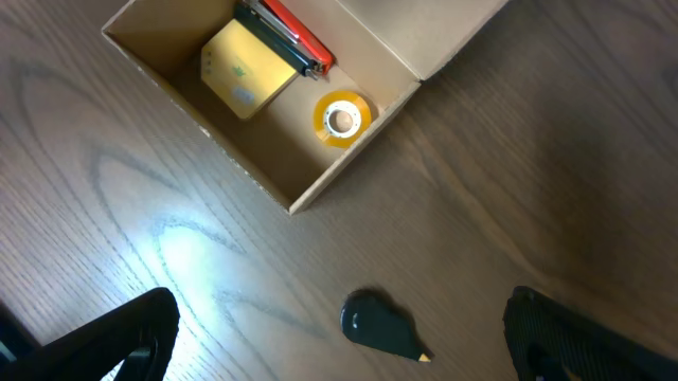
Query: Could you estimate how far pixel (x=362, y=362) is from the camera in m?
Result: It's about 0.333 metres away.
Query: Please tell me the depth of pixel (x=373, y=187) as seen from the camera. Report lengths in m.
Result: The depth is 0.341 metres.
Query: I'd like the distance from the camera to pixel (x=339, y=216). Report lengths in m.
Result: Depth: 0.339 metres.
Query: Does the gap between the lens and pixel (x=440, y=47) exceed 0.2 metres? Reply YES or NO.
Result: YES
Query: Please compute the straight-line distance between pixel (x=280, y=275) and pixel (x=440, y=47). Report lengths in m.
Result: Roughly 0.244 metres.
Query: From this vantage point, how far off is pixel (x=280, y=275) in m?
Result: Its depth is about 0.335 metres.
